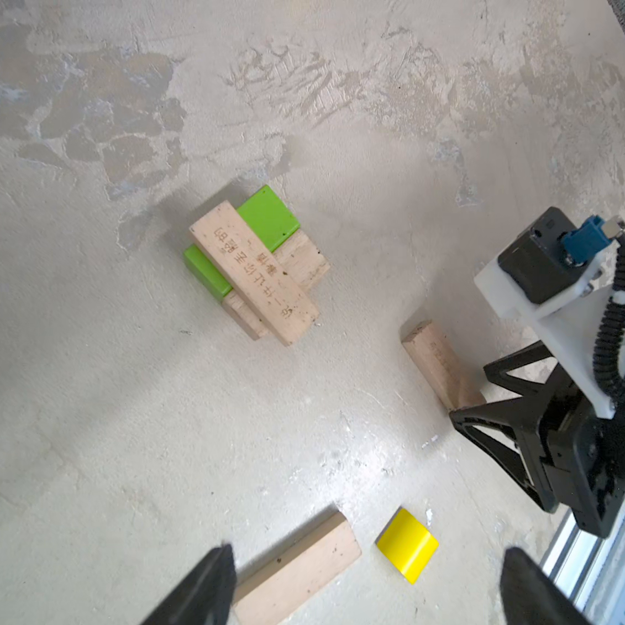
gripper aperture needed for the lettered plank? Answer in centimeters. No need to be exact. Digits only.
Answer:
3
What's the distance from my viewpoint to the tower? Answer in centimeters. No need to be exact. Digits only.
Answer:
19
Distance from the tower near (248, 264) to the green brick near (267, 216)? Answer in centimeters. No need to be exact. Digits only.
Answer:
4
